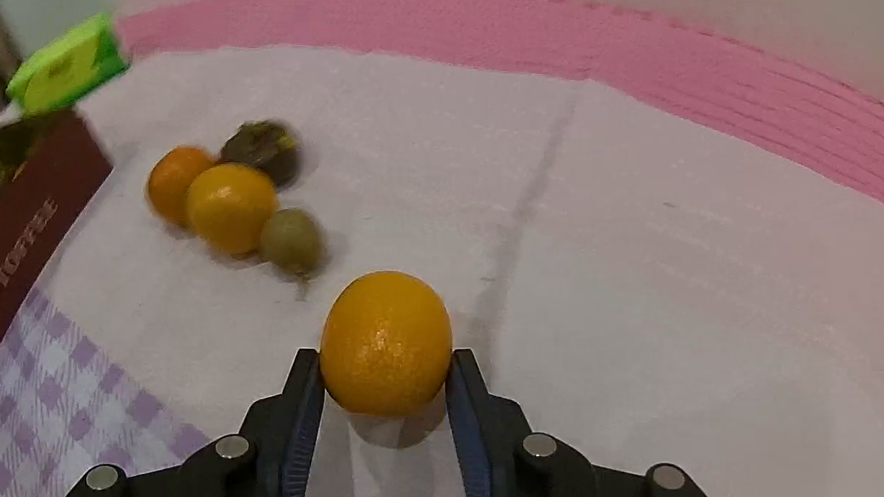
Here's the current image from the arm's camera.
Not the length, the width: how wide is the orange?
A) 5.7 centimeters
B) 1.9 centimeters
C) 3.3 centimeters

C)

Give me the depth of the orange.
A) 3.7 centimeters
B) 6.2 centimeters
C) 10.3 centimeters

C)

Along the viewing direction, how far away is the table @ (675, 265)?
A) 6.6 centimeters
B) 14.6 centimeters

B)

